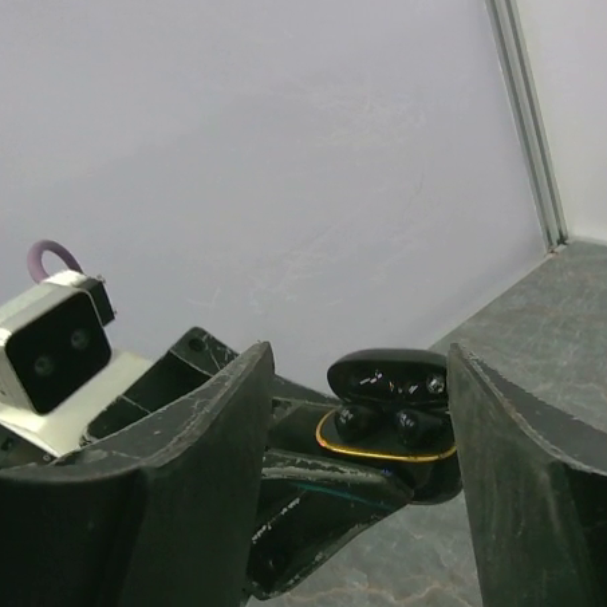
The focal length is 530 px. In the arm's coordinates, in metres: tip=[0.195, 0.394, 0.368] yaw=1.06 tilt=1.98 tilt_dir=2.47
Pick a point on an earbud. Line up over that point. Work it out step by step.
Earbud: pixel (357, 422)
Spot straight below the gripper: (422, 499)
Gap right in the picture ≈ -0.016 m
Gap up in the picture ≈ 0.022 m
Picture right, in the arm's axes = (cos(yaw), sin(yaw)) = (cos(1.06), sin(1.06)) = (0.489, 0.872)
Picture up, in the arm's axes = (-sin(yaw), cos(yaw)) = (-0.872, 0.489)
Move = gap right · picture right + gap up · picture up = -0.016 · (0.489, 0.872) + 0.022 · (-0.872, 0.489) = (-0.027, -0.003) m
New position = tip + move = (0.195, 0.394) + (-0.027, -0.003) = (0.168, 0.391) m
Distance to move = √((-0.027)² + (-0.003)²) = 0.027 m
Already lined up (within 0.02 m)? 0.027 ≥ 0.02, so no
